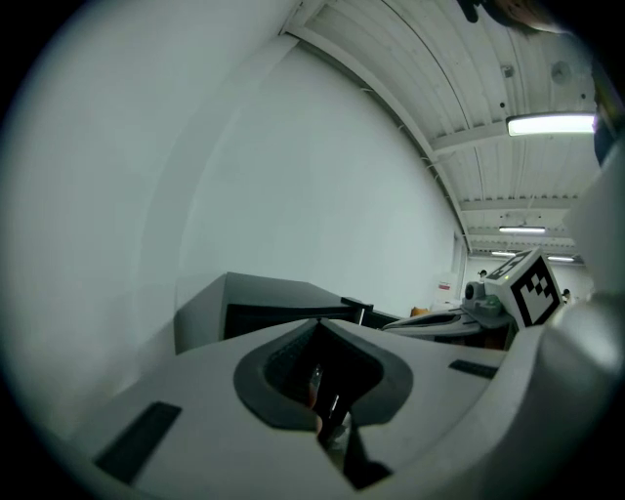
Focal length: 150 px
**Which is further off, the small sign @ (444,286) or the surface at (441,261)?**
The surface at (441,261).

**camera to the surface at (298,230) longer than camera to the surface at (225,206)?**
Yes.

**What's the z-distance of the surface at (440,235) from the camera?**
1.96m.

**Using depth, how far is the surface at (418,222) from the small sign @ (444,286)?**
1.22m.

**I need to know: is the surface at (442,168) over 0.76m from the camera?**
Yes.

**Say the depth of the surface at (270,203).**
0.61m.

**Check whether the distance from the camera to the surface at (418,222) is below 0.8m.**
No.

